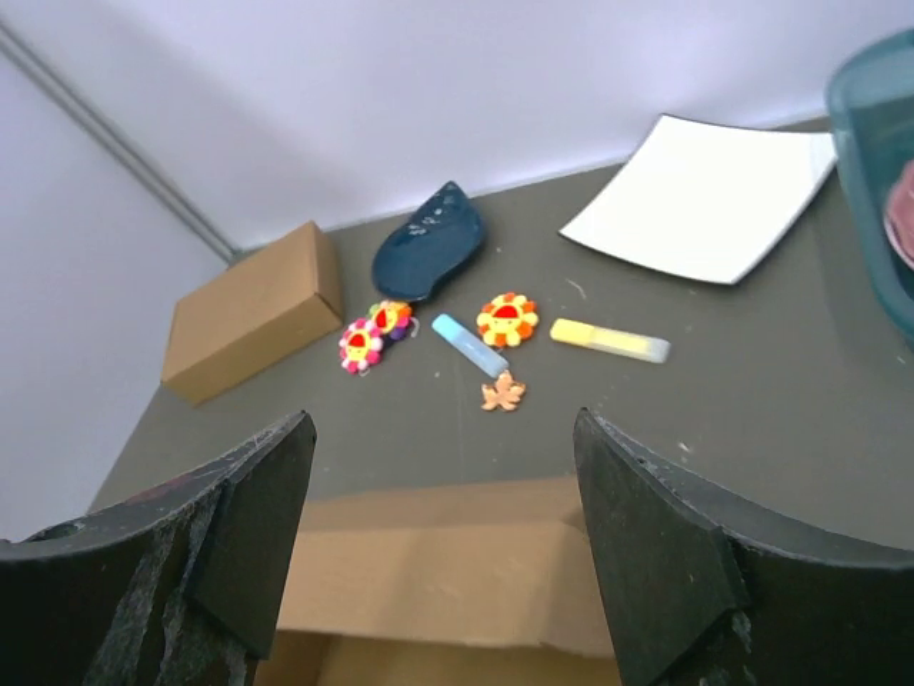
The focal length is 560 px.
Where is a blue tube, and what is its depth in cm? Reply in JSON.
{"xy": [446, 327], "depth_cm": 63.7}
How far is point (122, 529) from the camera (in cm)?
7.4
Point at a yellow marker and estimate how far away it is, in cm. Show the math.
Position in the image: (569, 332)
Edge pixels: (552, 328), (666, 353)
Apparent span = √((666 - 552)² + (353 - 328)²) = 117 px
Physical span ≈ 11.4 cm
Distance from the camera = focal length × physical span / apparent span = 560 × 11.4 / 117 = 54.6 cm
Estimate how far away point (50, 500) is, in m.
0.767
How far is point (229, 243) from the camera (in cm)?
105.9
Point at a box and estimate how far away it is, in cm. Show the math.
Position in the image: (274, 303)
Edge pixels: (165, 363), (336, 267)
Apparent span = √((336 - 165)² + (363 - 267)²) = 196 px
Physical span ≈ 27.4 cm
Distance from the camera = focal length × physical span / apparent span = 560 × 27.4 / 196 = 78.3 cm
